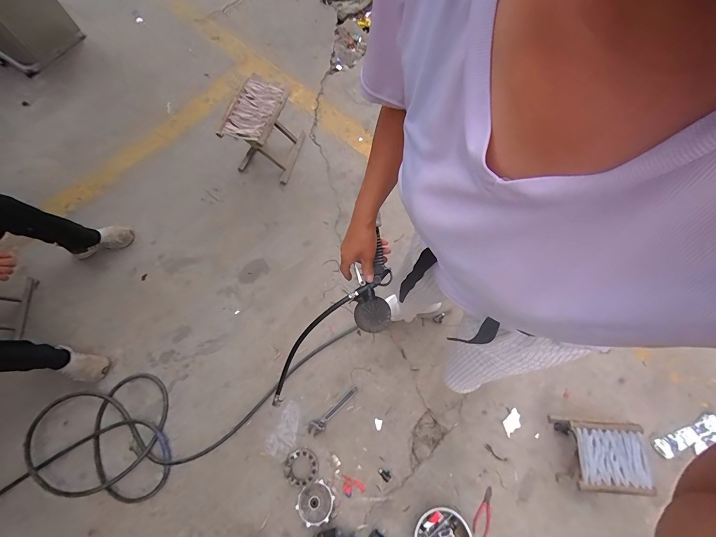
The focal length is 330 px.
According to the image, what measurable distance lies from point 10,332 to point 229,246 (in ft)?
2.697

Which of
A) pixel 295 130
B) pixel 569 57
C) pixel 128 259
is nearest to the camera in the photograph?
pixel 569 57

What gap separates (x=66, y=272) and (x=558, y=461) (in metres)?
2.030

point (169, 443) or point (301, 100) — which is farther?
point (301, 100)

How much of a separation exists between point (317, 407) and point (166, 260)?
0.890 meters

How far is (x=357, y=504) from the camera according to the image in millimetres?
1153

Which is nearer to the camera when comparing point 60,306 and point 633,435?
point 633,435

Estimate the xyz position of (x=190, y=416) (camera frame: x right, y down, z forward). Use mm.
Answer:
(-628, 556, 1224)

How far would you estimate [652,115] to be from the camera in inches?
5.50

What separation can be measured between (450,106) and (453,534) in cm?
135.8

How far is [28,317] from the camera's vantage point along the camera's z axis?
4.020 ft

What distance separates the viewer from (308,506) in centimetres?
113.5

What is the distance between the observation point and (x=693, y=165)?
13.5 centimetres

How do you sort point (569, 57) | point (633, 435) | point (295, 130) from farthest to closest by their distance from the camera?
point (295, 130), point (633, 435), point (569, 57)

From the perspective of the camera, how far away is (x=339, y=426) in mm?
1243

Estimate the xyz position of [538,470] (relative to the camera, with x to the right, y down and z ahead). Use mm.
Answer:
(649, 727, 1174)

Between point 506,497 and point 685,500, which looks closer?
point 685,500

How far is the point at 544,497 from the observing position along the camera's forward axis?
1.146 meters

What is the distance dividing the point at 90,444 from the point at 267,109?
1440 mm

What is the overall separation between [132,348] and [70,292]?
33.3cm

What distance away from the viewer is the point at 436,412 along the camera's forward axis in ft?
4.128

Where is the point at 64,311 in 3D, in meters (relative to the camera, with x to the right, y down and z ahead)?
(-1.137, 0.166, 1.261)

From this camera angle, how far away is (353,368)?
1322 mm
